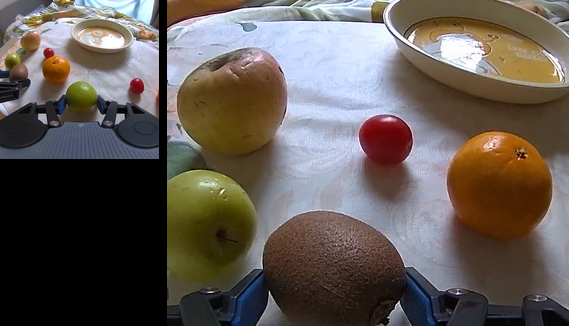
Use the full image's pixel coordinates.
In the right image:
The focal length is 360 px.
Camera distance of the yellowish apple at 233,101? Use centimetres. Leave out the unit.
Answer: 18.8
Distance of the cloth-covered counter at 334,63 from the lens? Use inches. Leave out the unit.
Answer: 12.1
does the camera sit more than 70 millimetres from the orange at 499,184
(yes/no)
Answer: Yes.
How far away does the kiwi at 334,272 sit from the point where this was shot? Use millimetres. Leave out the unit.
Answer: 115
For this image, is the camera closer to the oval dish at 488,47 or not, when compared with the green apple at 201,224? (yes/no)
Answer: No.
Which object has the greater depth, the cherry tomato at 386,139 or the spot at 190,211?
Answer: cherry tomato at 386,139
